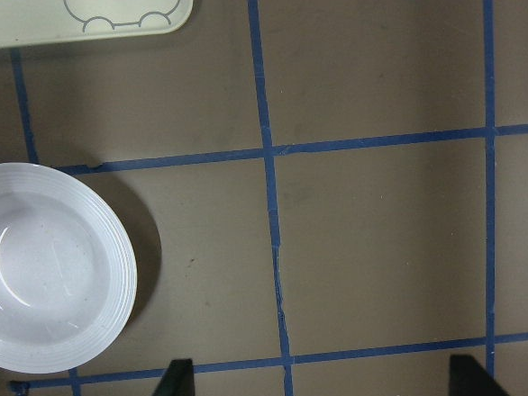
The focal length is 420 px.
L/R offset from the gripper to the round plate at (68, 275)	Left 0.253 meters.
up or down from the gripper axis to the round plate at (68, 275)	Down.
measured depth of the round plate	0.454 meters.
